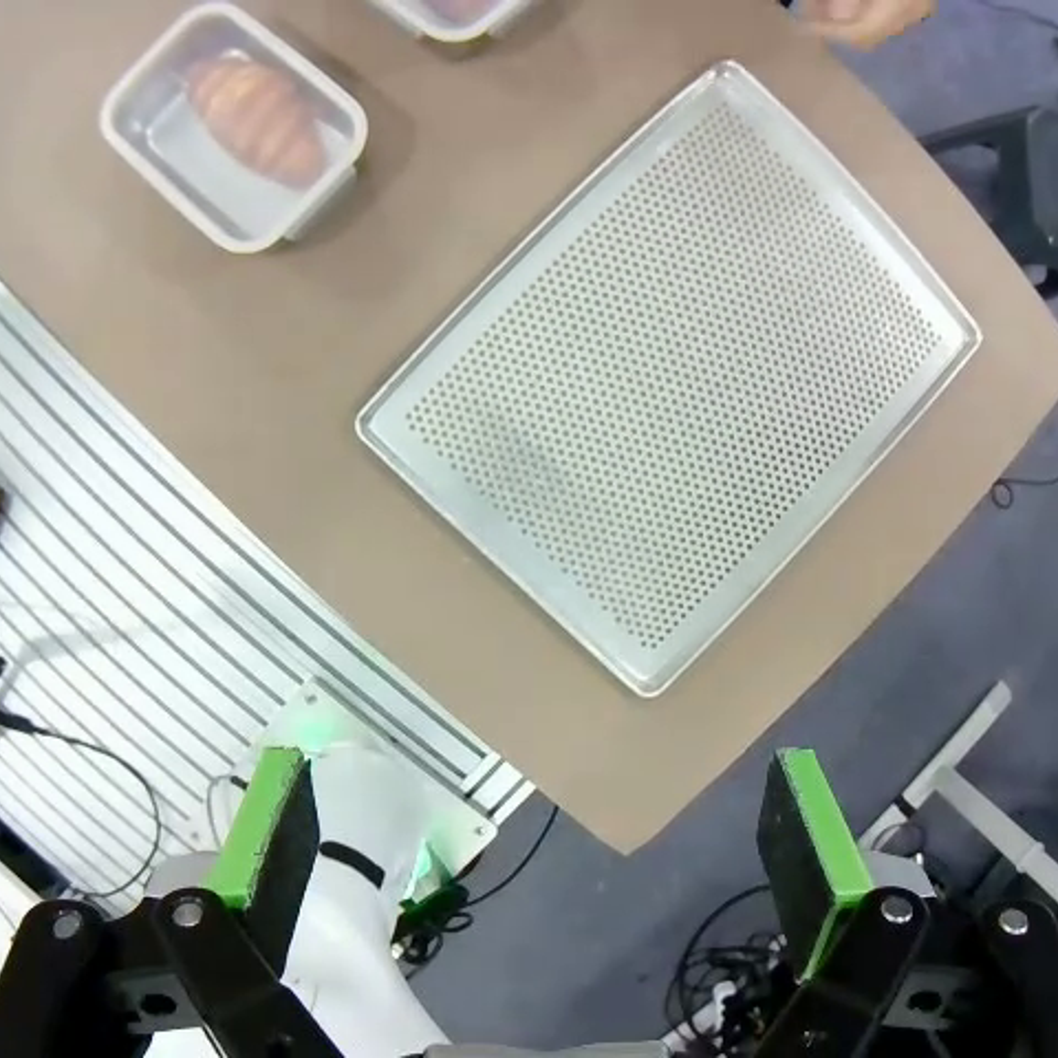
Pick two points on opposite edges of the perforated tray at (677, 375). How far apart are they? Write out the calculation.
True span ≈ 30.7 cm
Edge pixels: (532, 233), (825, 517)
Span in pixels = √((825 − 532)² + (517 − 233)²) = 408 px
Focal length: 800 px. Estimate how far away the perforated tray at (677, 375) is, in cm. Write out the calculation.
Depth = focal length × true span / span in pixels = 800 × 30.7 / 408 = 60.2 cm
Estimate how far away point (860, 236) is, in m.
0.560
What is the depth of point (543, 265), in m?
0.553
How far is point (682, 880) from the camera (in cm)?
161.6
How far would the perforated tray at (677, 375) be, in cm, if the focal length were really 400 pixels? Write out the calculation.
Depth = focal length × true span / span in pixels = 400 × 30.7 / 408 = 30.1 cm
